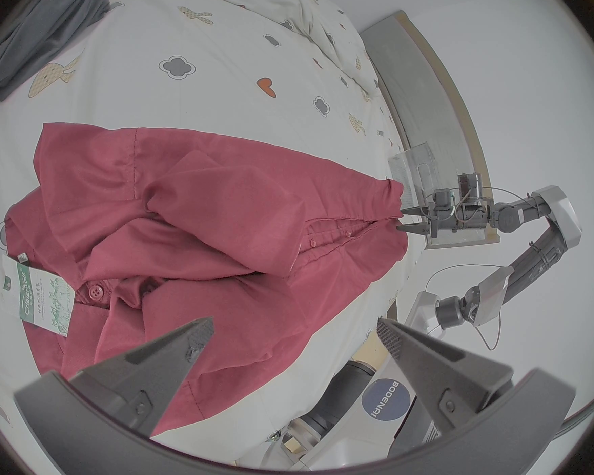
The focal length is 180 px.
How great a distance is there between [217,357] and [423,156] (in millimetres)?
690

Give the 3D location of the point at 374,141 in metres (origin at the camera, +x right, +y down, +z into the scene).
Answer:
(0.248, -0.306, 0.492)

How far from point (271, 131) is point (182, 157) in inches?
5.42

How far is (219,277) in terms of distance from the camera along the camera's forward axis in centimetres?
12.3

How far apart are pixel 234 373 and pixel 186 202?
6.09 inches

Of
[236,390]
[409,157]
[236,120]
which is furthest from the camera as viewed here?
[409,157]

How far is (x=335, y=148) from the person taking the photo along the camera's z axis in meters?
0.333

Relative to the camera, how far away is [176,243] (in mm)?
115

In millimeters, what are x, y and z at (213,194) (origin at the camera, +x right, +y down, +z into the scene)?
(-57, -30, 113)

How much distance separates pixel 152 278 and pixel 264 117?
242 mm

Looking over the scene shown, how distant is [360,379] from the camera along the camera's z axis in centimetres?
28.9

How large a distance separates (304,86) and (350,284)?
39.5 cm

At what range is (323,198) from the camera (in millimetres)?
256

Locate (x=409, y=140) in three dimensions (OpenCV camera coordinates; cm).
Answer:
(62.3, -53.1, 79.5)

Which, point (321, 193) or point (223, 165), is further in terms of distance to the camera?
point (321, 193)

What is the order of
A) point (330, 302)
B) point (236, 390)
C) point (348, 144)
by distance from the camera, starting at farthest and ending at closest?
point (348, 144)
point (330, 302)
point (236, 390)

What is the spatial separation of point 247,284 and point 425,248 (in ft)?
3.320

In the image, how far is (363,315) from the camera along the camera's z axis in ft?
1.114

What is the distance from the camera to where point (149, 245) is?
0.329 ft

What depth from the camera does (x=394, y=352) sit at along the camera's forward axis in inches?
2.89

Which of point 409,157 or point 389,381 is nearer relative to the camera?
point 389,381

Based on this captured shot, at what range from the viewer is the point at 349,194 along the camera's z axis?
31.2cm

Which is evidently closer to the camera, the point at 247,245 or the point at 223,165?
the point at 247,245
